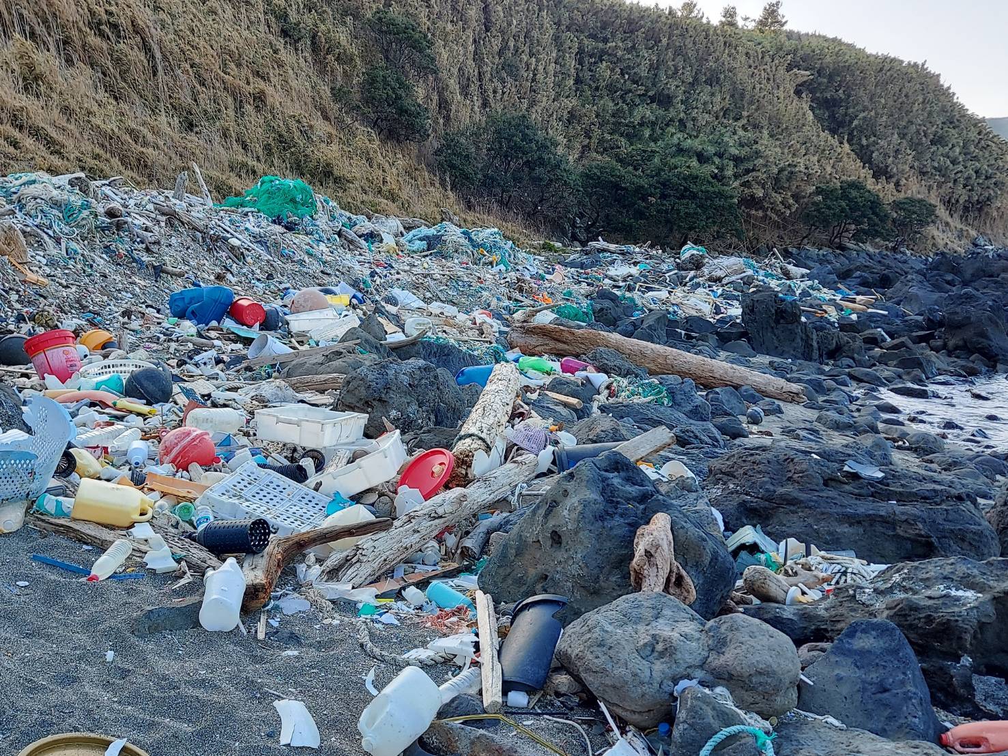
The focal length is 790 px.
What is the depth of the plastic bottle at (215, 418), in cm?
438.7
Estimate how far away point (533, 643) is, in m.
2.416
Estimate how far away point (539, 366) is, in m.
7.441
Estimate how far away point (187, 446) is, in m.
3.895
